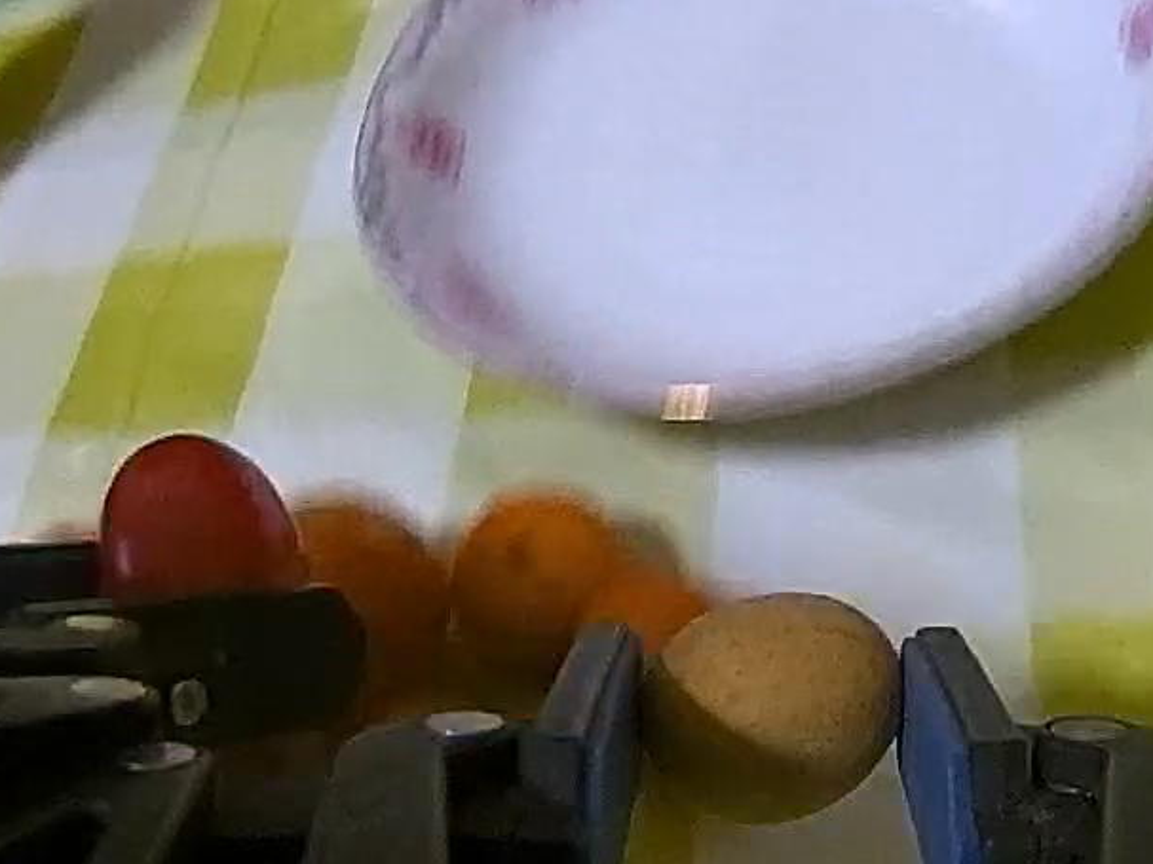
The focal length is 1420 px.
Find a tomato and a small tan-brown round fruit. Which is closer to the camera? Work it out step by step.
Tomato: pixel (185, 525), depth ≈ 17.5 cm
Small tan-brown round fruit: pixel (775, 695), depth ≈ 13.3 cm
Compare the depths: 13.3 < 17.5
Closer: small tan-brown round fruit
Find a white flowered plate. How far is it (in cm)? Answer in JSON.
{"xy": [787, 105], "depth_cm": 31.9}
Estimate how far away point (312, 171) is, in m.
0.350
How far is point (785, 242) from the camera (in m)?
0.294
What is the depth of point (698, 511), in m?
0.265
